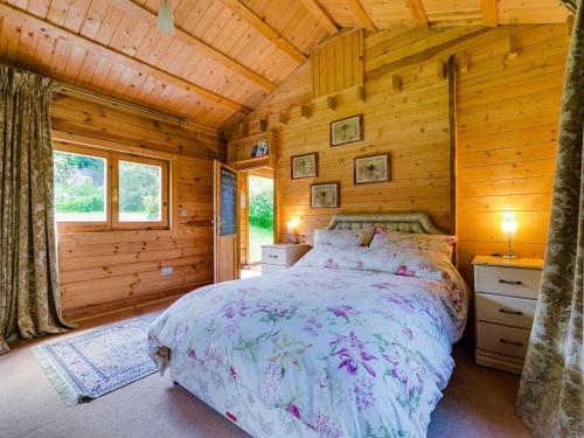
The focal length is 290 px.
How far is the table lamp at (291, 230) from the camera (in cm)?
406.6
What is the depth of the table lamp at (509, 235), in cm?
241.7
